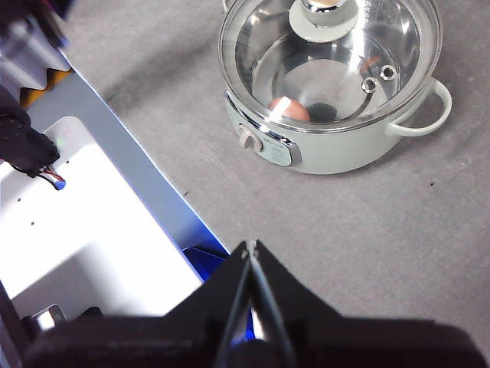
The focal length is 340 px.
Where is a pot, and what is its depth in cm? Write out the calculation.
Pixel: (337, 149)
Endpoints: (226, 87), (446, 87)
Size in pixels = 446 − 226 = 220 px
Real size ≈ 23.0 cm
Distance from the camera = focal length × real size / size in pixels = 340 × 23.0 / 220 = 35.5 cm
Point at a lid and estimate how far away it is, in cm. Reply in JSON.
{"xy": [329, 61], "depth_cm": 48.3}
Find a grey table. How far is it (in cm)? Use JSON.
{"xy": [368, 238], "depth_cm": 43.5}
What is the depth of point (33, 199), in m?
0.523
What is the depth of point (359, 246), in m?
0.433
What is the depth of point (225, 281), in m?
0.096
